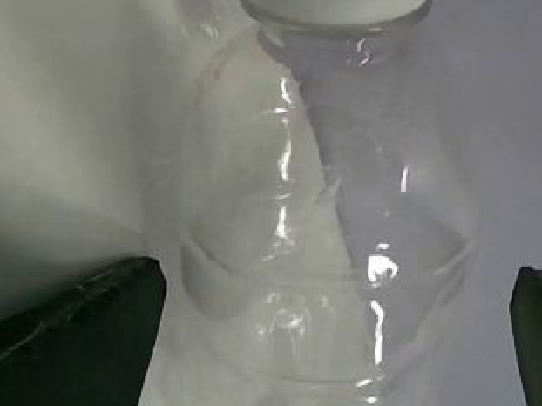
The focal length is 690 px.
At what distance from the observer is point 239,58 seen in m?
0.149

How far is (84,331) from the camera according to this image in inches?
4.62

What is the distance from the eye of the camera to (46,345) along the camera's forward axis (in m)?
0.104

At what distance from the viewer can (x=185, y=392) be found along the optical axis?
7.27 inches
